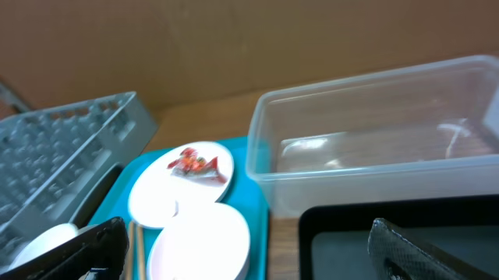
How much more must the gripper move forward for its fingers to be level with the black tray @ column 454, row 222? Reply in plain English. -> About 0.134 metres, forward only.
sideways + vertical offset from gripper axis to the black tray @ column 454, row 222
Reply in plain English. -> It's 0.219 metres to the right and 0.120 metres down.
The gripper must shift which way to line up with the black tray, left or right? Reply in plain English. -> For the black tray, it's right.
